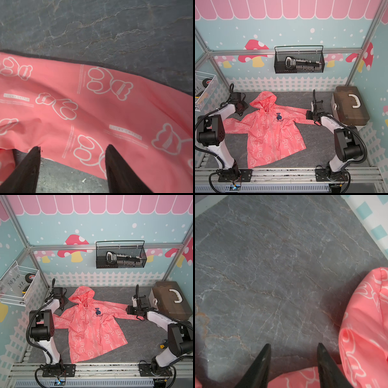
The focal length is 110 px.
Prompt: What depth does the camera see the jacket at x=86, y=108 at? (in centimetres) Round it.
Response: 17

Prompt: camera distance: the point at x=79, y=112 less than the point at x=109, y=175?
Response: No

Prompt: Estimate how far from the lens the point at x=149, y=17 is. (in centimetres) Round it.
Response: 20

